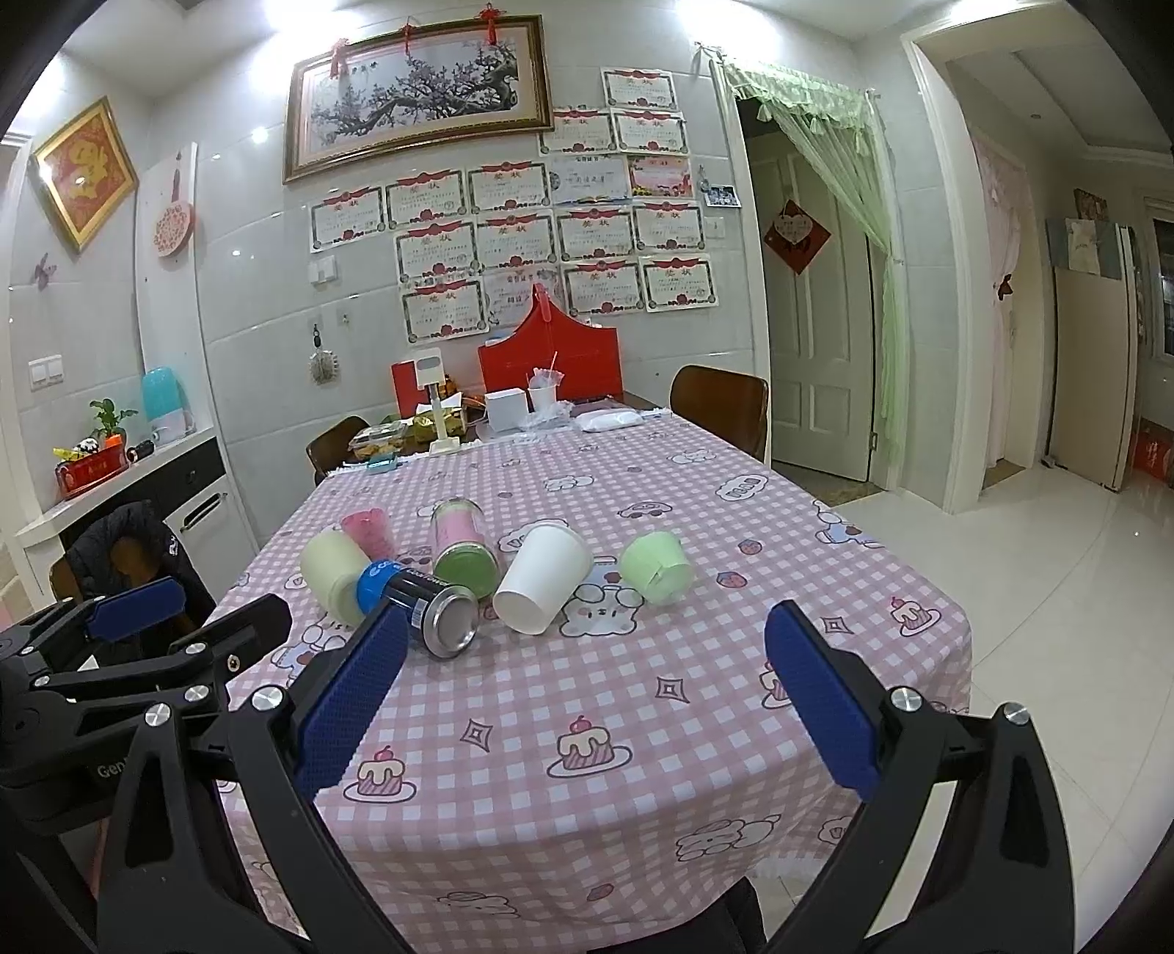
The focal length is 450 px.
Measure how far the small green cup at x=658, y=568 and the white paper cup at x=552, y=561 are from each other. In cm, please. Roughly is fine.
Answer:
~9 centimeters
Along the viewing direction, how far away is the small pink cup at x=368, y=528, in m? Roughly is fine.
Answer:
~0.50 meters
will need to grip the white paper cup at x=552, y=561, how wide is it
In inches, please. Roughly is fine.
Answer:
~2 inches
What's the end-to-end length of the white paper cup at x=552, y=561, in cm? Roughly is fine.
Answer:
~11 centimeters
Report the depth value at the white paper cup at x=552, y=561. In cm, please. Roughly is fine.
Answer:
~40 centimeters
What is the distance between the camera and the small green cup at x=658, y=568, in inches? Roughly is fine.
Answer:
~15 inches
